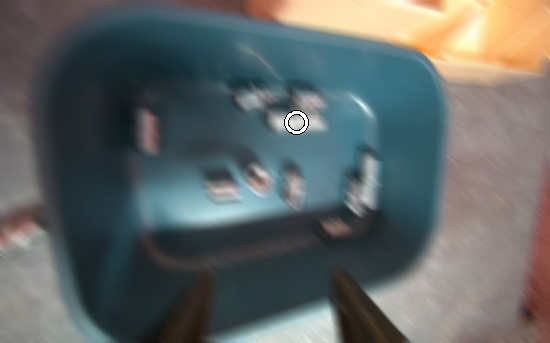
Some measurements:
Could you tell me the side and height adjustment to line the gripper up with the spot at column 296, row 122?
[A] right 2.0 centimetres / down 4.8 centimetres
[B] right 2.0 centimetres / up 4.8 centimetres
[B]
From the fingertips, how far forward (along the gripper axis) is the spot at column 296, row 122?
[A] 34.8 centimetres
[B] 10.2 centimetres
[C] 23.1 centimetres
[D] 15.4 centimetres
[B]
